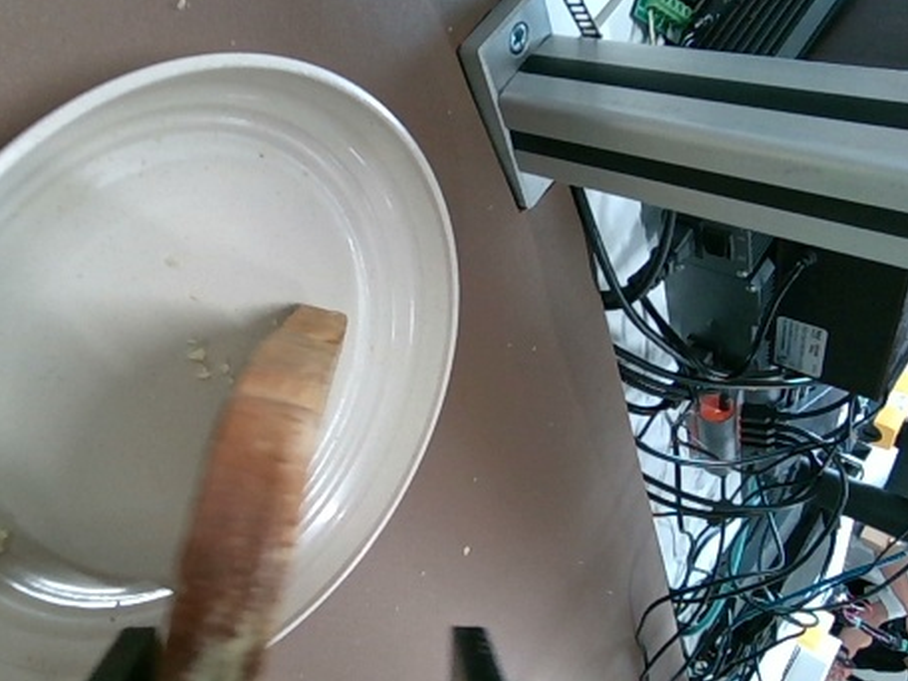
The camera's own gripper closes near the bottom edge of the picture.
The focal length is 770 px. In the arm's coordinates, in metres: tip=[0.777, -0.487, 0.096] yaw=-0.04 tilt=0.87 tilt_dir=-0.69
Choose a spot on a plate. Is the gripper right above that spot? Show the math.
Plate: at (70, 323)
Spot straight below the gripper: (83, 456)
Offset right in the image ≈ 0.006 m
Offset up in the image ≈ 0.041 m
Image right, in the arm's axes = (cos(yaw), sin(yaw)) = (cos(-0.04), sin(-0.04)) = (0.999, -0.040)
Image up, in the arm's axes = (-sin(yaw), cos(yaw)) = (0.040, 0.999)
Move = offset right × image right + offset up × image up = 0.006 × (0.999, -0.040) + 0.041 × (0.040, 0.999) = (0.008, 0.041) m
Goal = tip + move = (0.777, -0.487) + (0.008, 0.041) = (0.785, -0.446) m
Length of the move = √(0.008² + 0.041²) = 0.042 m
Lined up (within 0.02 m)? 0.042 ≥ 0.02, so no
